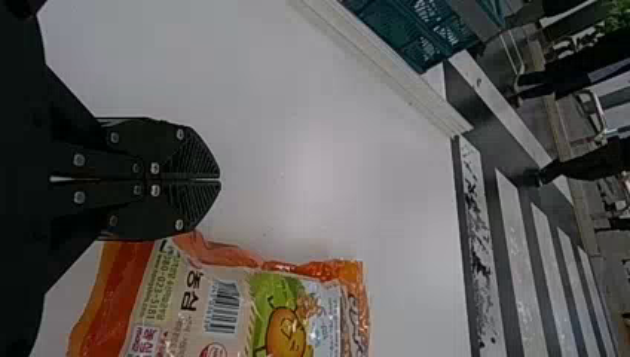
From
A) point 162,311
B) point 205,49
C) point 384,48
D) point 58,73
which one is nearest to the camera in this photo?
point 162,311

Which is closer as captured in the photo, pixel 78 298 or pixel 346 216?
pixel 78 298

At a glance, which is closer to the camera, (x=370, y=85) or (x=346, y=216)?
(x=346, y=216)

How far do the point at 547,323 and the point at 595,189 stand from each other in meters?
4.653

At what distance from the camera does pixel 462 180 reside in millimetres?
2501

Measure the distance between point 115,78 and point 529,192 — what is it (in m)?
4.362

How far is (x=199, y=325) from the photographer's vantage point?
17.1 cm

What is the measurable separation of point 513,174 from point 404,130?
11.620 feet

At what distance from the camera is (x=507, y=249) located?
2.748 m

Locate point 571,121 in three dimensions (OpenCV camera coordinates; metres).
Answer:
(5.157, -1.148, 6.564)

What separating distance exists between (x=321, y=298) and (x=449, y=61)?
3.340 metres

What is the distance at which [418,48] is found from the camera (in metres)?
0.581

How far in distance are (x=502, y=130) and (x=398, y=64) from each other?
12.403ft

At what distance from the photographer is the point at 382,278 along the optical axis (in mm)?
390

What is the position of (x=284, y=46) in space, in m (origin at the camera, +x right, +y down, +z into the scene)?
(-0.043, -0.156, 0.386)

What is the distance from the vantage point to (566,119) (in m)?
6.354

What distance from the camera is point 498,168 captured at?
3193 millimetres

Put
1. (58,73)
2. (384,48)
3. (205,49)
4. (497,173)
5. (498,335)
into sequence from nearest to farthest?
(58,73) → (205,49) → (384,48) → (498,335) → (497,173)

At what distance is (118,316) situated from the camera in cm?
16.3

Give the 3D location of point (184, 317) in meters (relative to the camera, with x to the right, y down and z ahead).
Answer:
(-0.071, 0.074, 0.169)

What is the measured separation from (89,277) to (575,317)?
4733 millimetres

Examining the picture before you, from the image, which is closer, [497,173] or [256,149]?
[256,149]

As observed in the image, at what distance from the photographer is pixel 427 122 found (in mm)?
596
